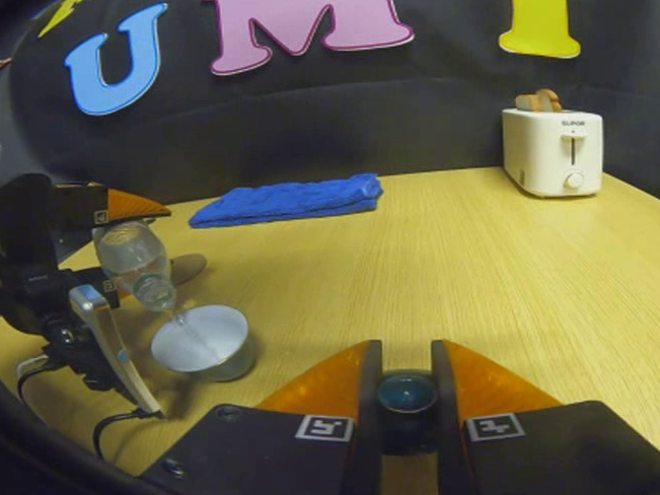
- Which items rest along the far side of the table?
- A folded blue cloth and a white toaster
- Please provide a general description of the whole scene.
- Two grippers are working at a table in front of a dark backdrop decorated with large colorful letters. The gripper on the left tilts a clear bottle over a pale bowl, while the nearer one holds a small, round, dark-blue object. A folded blue cloth and a white toaster containing bread are farther back.
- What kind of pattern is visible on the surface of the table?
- Light wood grain
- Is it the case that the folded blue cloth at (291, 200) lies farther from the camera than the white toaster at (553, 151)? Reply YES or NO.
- YES
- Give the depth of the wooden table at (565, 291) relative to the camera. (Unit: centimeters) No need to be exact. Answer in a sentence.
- From where the picture was taken, the wooden table at (565, 291) is about 24 cm away.
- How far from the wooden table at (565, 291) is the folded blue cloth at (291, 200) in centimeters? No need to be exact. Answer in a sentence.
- Between the folded blue cloth at (291, 200) and the wooden table at (565, 291), the distance is 49 cm.
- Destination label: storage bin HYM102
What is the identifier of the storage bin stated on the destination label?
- HYM102
